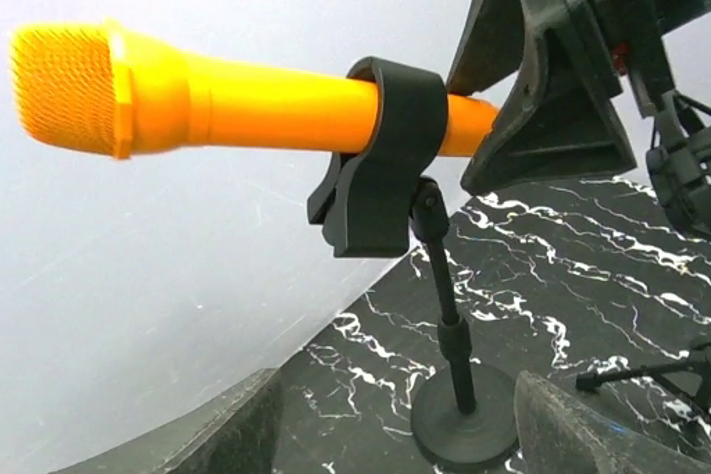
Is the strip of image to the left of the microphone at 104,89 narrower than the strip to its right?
yes
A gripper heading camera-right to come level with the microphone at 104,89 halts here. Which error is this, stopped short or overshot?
overshot
